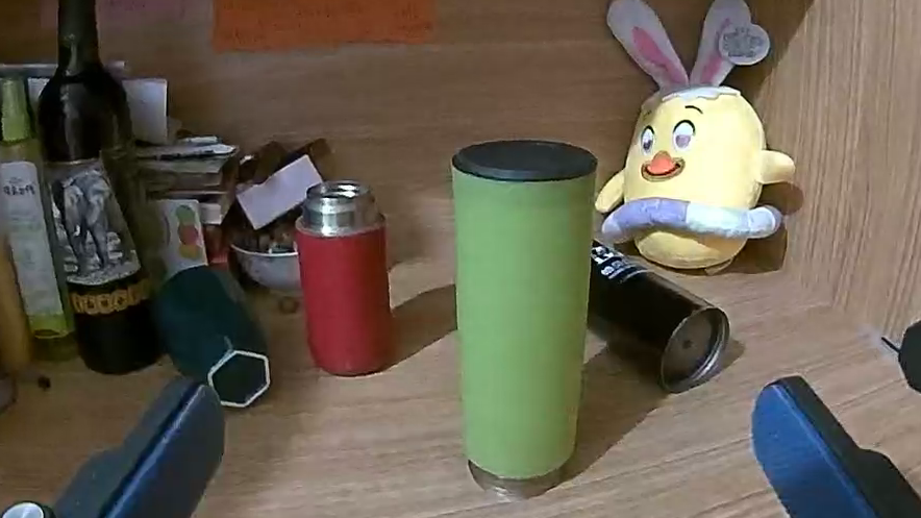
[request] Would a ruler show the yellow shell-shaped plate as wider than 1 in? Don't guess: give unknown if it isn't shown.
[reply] unknown
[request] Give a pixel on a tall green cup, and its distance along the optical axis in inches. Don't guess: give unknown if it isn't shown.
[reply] x=522, y=316, 11 in
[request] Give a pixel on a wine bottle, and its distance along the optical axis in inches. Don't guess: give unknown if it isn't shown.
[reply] x=90, y=196, 14 in
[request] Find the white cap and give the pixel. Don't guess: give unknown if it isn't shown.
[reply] unknown
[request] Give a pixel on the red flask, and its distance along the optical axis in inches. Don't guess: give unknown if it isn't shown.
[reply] x=342, y=295, 16 in
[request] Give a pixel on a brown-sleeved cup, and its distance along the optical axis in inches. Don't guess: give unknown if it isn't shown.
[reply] unknown
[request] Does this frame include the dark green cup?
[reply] Yes.
